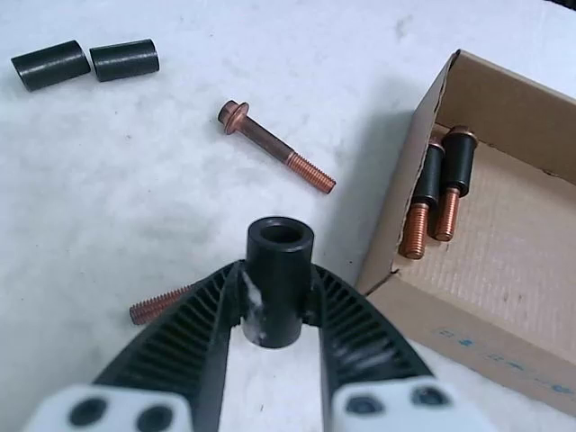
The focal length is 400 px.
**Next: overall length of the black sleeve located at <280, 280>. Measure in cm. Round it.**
4 centimetres.

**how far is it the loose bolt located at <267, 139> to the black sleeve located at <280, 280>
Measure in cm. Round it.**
12 centimetres.

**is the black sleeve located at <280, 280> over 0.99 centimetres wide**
Yes.

